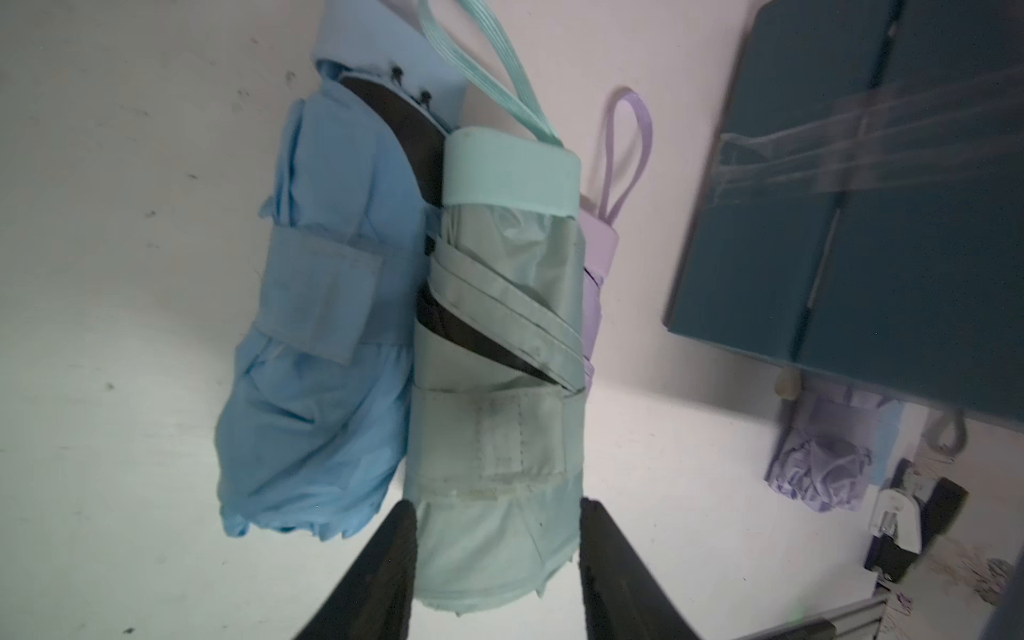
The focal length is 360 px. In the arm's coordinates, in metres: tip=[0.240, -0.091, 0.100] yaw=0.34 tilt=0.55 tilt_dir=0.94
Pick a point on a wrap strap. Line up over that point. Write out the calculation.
Wrap strap: pixel (499, 438)
Spot straight below the gripper: (469, 467)
Offset right in the picture ≈ 0.010 m
Offset up in the picture ≈ 0.008 m
Picture right, in the arm's axes = (cos(yaw), sin(yaw)) = (cos(0.34), sin(0.34)) = (0.943, 0.333)
Picture up, in the arm's axes = (-sin(yaw), cos(yaw)) = (-0.333, 0.943)
Move = offset right · picture right + offset up · picture up = 0.010 · (0.943, 0.333) + 0.008 · (-0.333, 0.943) = (0.007, 0.011) m
Goal = tip + move = (0.240, -0.091) + (0.007, 0.011) = (0.247, -0.080) m
Length of the move = √(0.007² + 0.011²) = 0.013 m
Already lined up (within 0.02 m)? 0.013 < 0.02, so yes
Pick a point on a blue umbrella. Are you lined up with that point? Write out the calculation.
Blue umbrella: pixel (327, 332)
Spot straight below the gripper: (469, 467)
Offset right in the picture ≈ -0.038 m
Offset up in the picture ≈ 0.044 m
Picture right, in the arm's axes = (cos(yaw), sin(yaw)) = (cos(0.34), sin(0.34)) = (0.943, 0.333)
Picture up, in the arm's axes = (-sin(yaw), cos(yaw)) = (-0.333, 0.943)
Move = offset right · picture right + offset up · picture up = -0.038 · (0.943, 0.333) + 0.044 · (-0.333, 0.943) = (-0.050, 0.029) m
Goal = tip + move = (0.240, -0.091) + (-0.050, 0.029) = (0.190, -0.062) m
Length of the move = √((-0.050)² + 0.029²) = 0.058 m
Lined up (within 0.02 m)? 0.058 ≥ 0.02, so no
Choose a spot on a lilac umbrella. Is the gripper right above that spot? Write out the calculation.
Lilac umbrella: pixel (596, 266)
Spot straight below the gripper: (469, 467)
Offset right in the picture ≈ 0.083 m
Offset up in the picture ≈ 0.059 m
Picture right, in the arm's axes = (cos(yaw), sin(yaw)) = (cos(0.34), sin(0.34)) = (0.943, 0.333)
Picture up, in the arm's axes = (-sin(yaw), cos(yaw)) = (-0.333, 0.943)
Move = offset right · picture right + offset up · picture up = 0.083 · (0.943, 0.333) + 0.059 · (-0.333, 0.943) = (0.059, 0.083) m
Goal = tip + move = (0.240, -0.091) + (0.059, 0.083) = (0.299, -0.008) m
Length of the move = √(0.059² + 0.083²) = 0.102 m
Lined up (within 0.02 m)? 0.102 ≥ 0.02, so no
